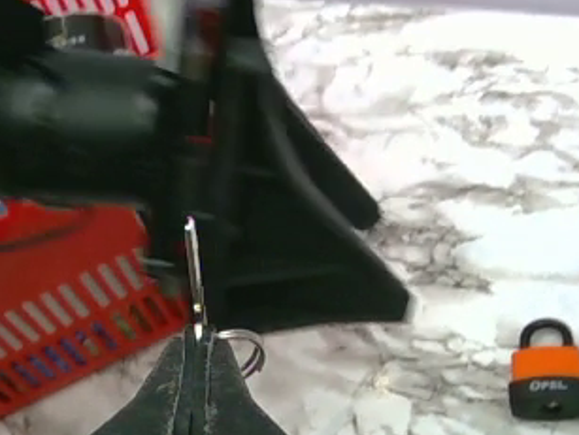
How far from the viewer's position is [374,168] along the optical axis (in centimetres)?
67.9

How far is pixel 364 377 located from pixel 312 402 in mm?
41

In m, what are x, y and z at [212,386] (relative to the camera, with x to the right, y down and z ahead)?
(-0.012, 0.026, 0.114)

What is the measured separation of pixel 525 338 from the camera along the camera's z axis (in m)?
0.49

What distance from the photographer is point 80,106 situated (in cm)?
24.6

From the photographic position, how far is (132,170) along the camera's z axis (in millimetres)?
254

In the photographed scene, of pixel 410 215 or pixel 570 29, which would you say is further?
pixel 570 29

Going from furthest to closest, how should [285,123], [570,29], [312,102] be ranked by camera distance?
1. [312,102]
2. [570,29]
3. [285,123]

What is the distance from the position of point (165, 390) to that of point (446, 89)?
0.66 metres

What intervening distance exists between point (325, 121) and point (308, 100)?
47 millimetres

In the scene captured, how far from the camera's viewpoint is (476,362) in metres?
0.50

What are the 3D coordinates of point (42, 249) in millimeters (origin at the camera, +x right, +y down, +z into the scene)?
(-171, 22, 501)

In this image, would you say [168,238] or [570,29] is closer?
[168,238]

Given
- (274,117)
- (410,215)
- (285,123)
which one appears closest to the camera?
(274,117)

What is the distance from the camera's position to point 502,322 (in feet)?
1.69

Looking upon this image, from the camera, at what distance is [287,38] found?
90.6 centimetres

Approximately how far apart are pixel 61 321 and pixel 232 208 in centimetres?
35.9

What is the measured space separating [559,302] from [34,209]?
357mm

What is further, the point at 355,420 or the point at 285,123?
the point at 355,420

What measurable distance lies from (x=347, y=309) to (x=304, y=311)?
0.02 metres

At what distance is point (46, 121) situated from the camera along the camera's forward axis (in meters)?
0.24

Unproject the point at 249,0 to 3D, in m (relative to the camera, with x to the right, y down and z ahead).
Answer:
(-0.016, -0.084, 0.294)

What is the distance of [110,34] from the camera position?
63.3 centimetres
